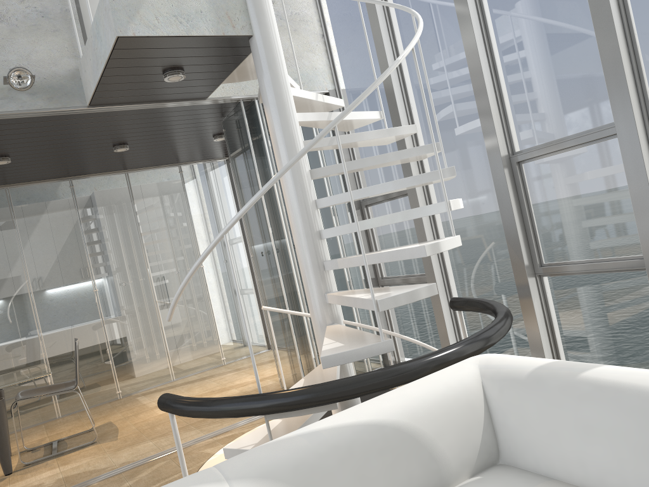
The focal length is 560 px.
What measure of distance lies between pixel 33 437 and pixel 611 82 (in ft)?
19.6

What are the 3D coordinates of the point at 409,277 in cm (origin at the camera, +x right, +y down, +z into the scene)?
(75, 30, 499)

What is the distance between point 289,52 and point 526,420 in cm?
406

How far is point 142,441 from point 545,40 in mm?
4320

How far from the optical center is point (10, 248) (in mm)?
6309

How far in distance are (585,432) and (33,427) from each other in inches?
242

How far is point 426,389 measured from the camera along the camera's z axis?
2.14m

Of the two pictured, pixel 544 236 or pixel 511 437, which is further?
pixel 544 236

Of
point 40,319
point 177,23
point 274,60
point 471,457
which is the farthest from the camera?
point 40,319

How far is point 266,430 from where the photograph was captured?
3.03 m

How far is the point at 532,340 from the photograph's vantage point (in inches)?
150

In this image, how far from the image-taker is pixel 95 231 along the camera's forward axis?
674cm

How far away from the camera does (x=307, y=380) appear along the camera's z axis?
3.11m

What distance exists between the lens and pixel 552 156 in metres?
3.54

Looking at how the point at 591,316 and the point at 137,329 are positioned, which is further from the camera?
the point at 137,329

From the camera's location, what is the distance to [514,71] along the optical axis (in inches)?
144

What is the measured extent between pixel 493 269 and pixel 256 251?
2243mm

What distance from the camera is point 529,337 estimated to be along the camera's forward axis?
12.6 ft

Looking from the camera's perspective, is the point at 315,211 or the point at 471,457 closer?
the point at 471,457

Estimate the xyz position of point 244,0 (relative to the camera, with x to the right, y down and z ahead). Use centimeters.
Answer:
(-51, -154, 356)

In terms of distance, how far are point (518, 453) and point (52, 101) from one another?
12.6 ft

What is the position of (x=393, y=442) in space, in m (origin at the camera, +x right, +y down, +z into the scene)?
(0.24, 0.69, 1.94)

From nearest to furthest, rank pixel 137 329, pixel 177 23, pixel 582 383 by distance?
pixel 582 383 < pixel 177 23 < pixel 137 329
